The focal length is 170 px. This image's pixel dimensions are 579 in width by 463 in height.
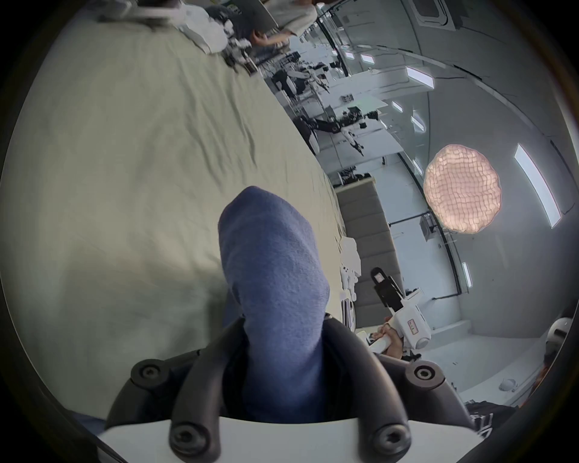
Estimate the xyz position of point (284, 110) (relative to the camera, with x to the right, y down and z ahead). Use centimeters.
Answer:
(-3.3, -69.1, 81.6)

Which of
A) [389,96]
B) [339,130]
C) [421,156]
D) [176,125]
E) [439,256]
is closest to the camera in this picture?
[176,125]

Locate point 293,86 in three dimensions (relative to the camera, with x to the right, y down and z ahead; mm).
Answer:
(87, -3220, 2888)

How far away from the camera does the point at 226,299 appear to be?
0.207 m

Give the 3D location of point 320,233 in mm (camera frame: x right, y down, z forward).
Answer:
(130, 5, 720)

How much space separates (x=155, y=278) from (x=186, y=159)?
0.551ft

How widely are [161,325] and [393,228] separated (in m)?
7.296

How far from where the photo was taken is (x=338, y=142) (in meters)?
3.365

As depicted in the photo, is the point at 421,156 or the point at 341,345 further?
the point at 421,156

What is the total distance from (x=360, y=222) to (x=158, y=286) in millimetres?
1317

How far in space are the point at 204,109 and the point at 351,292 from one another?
110.7 centimetres

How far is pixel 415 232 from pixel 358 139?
4695mm

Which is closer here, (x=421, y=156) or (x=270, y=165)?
(x=270, y=165)

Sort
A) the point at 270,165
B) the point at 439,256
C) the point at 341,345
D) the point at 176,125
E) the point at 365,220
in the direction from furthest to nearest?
the point at 439,256 > the point at 365,220 > the point at 270,165 > the point at 176,125 > the point at 341,345

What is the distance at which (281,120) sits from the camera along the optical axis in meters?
0.707

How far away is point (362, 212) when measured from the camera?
1281mm

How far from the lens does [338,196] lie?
1.464 metres

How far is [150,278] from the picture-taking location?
132mm

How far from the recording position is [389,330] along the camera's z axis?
0.323 meters

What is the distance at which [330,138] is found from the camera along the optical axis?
3.561 m

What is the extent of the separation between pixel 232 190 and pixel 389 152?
10.437ft

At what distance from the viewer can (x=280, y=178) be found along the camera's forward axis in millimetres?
493

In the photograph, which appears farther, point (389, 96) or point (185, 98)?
point (389, 96)
